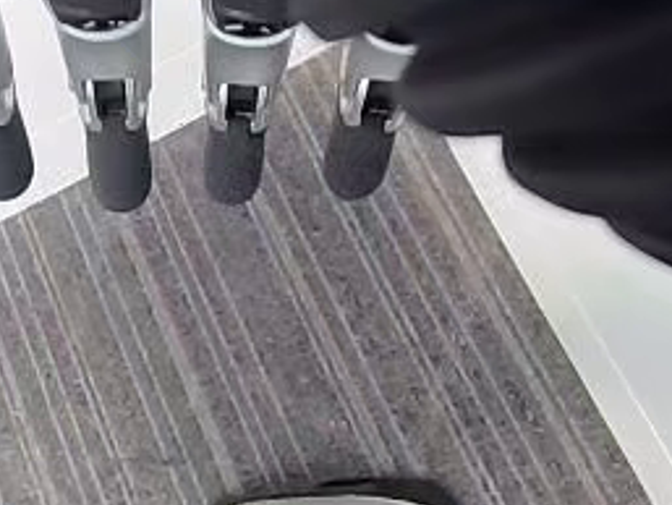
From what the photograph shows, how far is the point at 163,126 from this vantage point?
0.670 metres

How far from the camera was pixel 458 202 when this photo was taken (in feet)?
2.073

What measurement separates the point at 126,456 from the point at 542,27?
1.985 ft

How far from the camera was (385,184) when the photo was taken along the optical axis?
2.106 feet

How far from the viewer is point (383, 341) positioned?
614 millimetres

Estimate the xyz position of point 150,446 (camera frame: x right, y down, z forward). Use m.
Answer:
(-0.148, 0.155, 0.616)

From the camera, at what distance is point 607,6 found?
6.6cm

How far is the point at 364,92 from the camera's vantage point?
14.2 centimetres

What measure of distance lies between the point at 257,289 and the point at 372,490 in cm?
17.9

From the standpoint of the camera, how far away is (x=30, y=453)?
625 millimetres

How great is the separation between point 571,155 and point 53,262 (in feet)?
2.092

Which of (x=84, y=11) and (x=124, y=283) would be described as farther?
(x=124, y=283)

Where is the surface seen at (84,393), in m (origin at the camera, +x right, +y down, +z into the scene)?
(-0.207, 0.117, 0.631)

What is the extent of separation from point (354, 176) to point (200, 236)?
1.619 feet

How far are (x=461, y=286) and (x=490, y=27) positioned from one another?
1.812 feet

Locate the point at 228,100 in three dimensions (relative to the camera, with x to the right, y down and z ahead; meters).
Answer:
(-0.021, -0.029, 0.151)

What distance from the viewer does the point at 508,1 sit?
6.9 centimetres

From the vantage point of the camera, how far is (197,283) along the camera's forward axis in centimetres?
64.1

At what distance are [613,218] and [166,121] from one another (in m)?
0.610

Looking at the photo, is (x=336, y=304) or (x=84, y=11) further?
(x=336, y=304)
